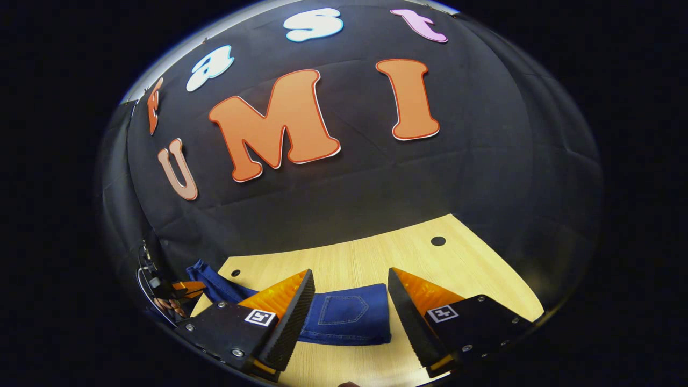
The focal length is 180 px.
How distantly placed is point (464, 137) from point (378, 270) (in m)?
0.595

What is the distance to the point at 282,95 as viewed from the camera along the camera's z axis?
0.381m

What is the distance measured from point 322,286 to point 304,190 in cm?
35.4

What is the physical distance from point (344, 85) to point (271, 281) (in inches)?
30.05

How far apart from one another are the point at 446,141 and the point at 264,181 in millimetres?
618

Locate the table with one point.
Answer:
(387, 255)

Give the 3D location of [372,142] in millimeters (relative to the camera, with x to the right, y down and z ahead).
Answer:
(78, -181, 473)

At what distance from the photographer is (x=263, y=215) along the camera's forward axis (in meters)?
0.571

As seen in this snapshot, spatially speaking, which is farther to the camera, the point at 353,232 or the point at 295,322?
the point at 353,232

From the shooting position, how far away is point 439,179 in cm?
55.4

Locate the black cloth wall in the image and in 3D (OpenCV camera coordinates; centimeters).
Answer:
(333, 188), at (-3.6, -3.3, 54.1)

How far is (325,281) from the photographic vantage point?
49.8 centimetres

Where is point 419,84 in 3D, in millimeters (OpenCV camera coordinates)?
(221, -381, 376)

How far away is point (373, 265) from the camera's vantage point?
527 mm

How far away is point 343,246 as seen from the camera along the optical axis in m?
0.659

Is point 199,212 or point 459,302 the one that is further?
point 199,212

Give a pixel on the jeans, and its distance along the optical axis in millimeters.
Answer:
(346, 317), 328 millimeters

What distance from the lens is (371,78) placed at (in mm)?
372

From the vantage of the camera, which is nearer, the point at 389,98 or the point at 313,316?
the point at 313,316

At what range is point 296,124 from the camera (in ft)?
1.411
